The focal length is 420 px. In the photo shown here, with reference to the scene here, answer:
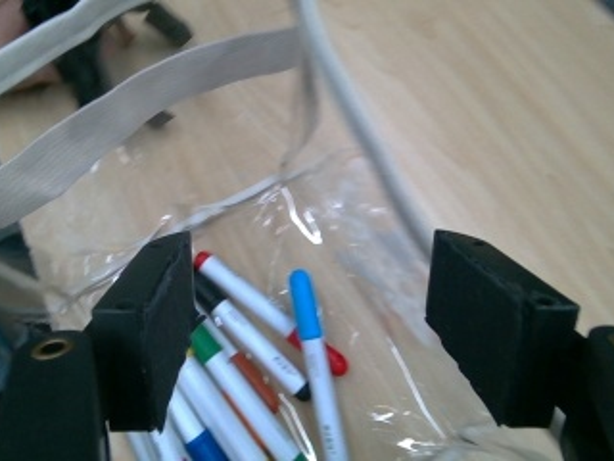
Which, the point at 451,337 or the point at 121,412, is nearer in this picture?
the point at 121,412

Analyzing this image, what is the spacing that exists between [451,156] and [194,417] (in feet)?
0.96

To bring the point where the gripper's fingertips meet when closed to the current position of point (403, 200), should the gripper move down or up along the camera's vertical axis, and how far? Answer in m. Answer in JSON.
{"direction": "up", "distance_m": 0.031}

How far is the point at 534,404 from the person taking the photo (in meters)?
0.07

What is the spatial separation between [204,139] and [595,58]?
0.39 metres

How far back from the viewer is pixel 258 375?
0.28 meters

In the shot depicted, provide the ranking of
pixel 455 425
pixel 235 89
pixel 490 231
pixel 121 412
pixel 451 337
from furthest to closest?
pixel 235 89
pixel 490 231
pixel 455 425
pixel 451 337
pixel 121 412

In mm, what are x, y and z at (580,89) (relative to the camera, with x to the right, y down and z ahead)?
(259, -134, 414)

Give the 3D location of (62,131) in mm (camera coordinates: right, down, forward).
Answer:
(-107, -43, 175)

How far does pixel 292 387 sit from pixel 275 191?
0.15m

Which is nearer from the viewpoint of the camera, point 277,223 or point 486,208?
point 277,223

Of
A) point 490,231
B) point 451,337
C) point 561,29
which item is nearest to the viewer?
point 451,337

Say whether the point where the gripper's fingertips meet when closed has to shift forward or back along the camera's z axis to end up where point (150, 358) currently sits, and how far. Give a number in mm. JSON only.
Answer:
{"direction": "back", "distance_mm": 45}

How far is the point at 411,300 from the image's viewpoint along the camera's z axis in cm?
32.5

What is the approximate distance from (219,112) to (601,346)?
349 millimetres

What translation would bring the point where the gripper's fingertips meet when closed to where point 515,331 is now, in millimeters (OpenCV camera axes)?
(35, 11, -40)

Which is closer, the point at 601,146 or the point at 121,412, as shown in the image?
the point at 121,412

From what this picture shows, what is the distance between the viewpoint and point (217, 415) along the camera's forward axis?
0.864ft

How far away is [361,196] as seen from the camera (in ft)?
1.16

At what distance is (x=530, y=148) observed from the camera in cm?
38.5

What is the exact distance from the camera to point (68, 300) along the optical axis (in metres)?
0.30

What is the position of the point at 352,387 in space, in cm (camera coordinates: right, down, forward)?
(3.1, 11.1, 29.8)

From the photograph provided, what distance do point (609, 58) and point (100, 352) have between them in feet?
1.73

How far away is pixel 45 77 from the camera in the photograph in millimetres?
340

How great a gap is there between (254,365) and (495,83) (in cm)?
33.9

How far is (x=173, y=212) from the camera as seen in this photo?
13.04 inches

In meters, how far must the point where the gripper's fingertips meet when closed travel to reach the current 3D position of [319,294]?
0.21
